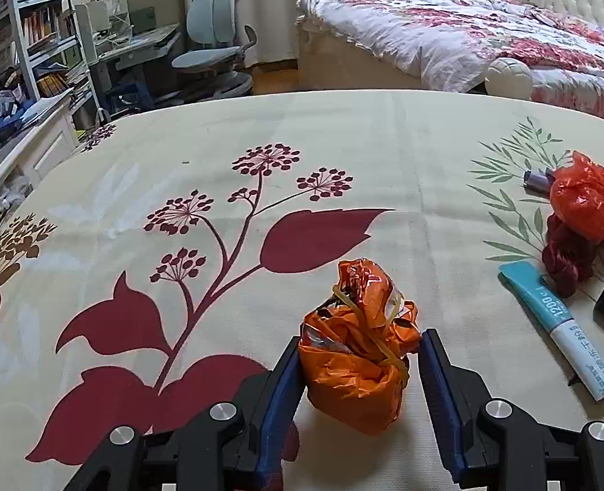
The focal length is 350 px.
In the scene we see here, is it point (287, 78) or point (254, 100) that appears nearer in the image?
point (254, 100)

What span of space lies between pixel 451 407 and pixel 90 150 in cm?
48.2

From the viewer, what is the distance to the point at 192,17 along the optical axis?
199.7 cm

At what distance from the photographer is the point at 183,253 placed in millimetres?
220

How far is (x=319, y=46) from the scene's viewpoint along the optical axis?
1576 millimetres

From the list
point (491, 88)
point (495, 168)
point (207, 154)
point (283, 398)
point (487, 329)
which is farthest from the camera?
point (491, 88)

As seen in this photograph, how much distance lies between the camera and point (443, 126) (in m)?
0.311

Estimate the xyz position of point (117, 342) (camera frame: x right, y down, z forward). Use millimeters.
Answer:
(-107, 53, 175)

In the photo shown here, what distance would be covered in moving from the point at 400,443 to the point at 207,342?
0.339ft

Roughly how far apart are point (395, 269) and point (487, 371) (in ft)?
0.246

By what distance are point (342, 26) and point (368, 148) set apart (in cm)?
107.8

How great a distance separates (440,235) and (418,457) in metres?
0.132

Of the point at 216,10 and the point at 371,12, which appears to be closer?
the point at 371,12

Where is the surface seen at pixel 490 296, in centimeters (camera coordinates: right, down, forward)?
(9.8, 2.7, 16.5)

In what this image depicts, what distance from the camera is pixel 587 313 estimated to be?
14.4cm

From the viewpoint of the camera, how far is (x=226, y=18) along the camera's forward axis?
1983 millimetres

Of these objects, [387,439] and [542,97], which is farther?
[542,97]

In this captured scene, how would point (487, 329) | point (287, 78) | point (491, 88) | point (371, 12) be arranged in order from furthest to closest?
point (287, 78) → point (371, 12) → point (491, 88) → point (487, 329)

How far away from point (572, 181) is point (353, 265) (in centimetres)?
13.3

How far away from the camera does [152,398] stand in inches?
5.88

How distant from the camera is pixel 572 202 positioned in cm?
14.6

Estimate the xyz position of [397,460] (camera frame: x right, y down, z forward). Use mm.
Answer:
(35, 85, 116)

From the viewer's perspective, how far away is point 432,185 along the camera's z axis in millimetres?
241
